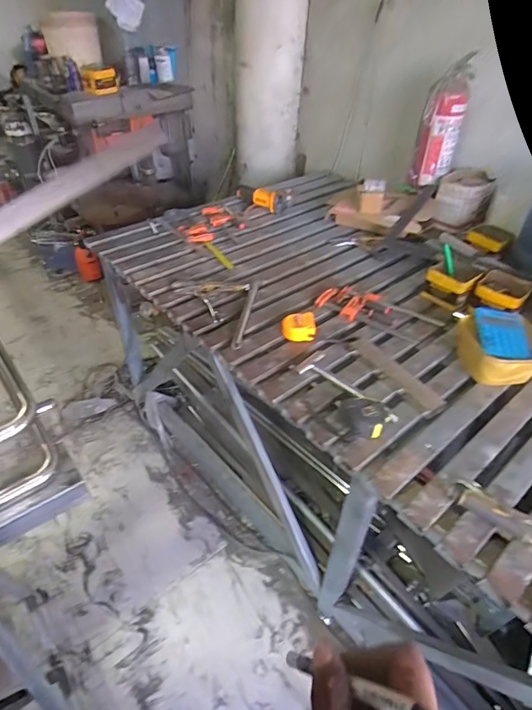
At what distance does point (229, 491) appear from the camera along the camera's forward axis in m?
1.700

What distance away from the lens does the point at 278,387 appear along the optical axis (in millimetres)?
955

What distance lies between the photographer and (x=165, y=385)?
6.779 feet

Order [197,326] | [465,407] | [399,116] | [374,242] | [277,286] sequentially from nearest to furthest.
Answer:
[465,407] → [197,326] → [277,286] → [374,242] → [399,116]

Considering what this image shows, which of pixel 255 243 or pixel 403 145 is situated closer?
pixel 255 243

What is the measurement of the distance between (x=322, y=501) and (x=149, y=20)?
7.819 ft

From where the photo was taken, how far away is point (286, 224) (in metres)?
1.575

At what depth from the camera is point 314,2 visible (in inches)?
66.04

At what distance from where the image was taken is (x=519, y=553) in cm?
70.0

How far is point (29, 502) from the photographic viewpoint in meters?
0.657

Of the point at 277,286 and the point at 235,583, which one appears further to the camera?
the point at 235,583

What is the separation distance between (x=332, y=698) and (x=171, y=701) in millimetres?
1257

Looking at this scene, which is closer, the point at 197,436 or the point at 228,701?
the point at 228,701

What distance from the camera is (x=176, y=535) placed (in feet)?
5.234

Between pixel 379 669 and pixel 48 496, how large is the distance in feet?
1.845

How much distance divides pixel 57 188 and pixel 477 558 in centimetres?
83.8

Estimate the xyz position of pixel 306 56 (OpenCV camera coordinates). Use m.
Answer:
(0.172, -1.276, 1.871)

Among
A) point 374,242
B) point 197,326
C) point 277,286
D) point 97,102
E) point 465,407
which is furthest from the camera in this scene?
point 97,102

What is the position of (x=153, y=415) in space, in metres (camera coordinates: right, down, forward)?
(-0.475, 0.256, 1.853)

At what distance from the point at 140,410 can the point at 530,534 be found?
1.572 metres

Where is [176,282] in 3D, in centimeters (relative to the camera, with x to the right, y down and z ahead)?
(-25.8, -21.1, 126.6)

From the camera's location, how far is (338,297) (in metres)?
1.204

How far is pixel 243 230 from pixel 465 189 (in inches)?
29.74
